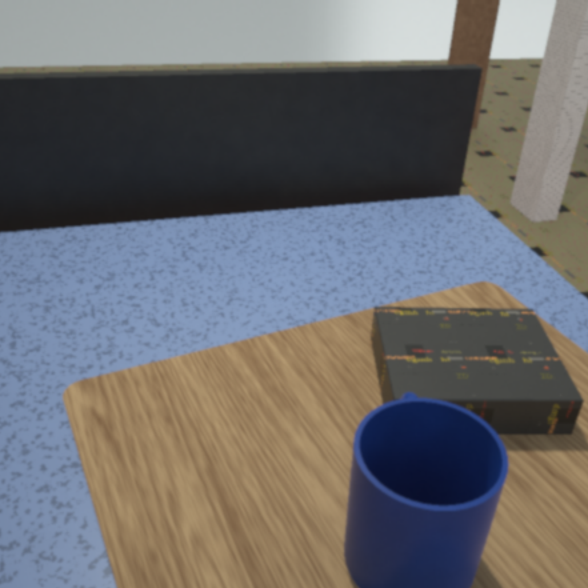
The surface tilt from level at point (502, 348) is 0 degrees.
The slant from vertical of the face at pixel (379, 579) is 1 degree.
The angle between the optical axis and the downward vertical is 58 degrees.
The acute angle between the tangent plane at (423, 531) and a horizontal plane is 90 degrees.
